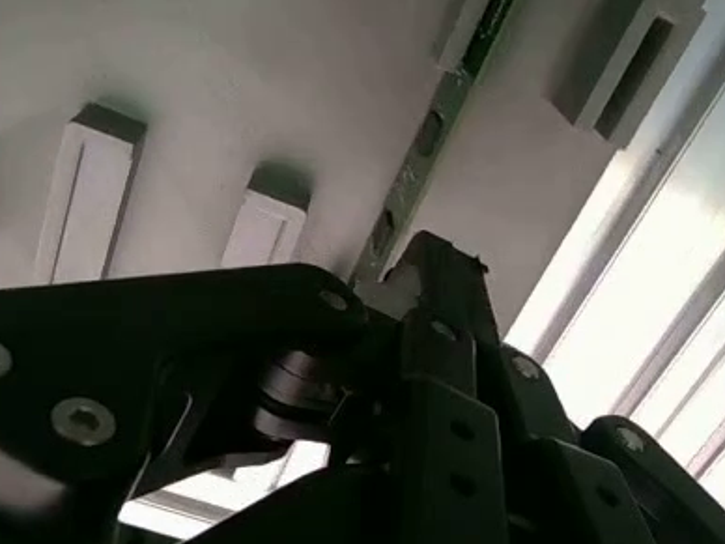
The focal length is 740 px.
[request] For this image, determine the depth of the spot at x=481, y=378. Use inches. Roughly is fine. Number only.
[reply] 5
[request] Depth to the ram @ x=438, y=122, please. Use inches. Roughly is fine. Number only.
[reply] 8
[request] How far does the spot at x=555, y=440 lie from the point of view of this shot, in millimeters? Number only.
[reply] 102
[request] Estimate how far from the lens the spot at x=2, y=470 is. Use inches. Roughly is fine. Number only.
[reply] 3
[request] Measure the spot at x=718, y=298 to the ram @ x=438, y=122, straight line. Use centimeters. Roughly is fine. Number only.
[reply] 11
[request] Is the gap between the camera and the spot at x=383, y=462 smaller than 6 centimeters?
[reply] No.
